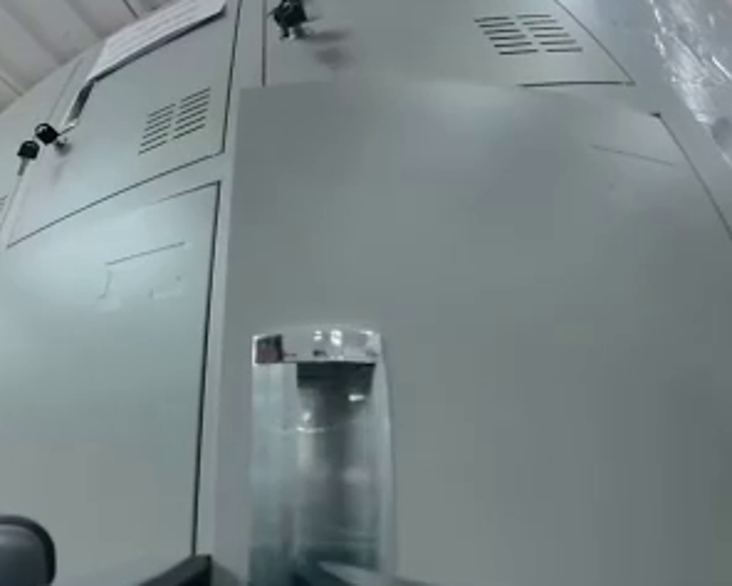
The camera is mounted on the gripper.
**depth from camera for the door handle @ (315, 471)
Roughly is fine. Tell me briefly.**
The camera sees the door handle @ (315, 471) at a depth of 0.11 m.

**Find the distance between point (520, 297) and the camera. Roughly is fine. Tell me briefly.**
Point (520, 297) sits 0.14 m from the camera.

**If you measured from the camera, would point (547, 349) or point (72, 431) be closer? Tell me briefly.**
Of point (547, 349) and point (72, 431), the one in front from the camera's view is point (547, 349).

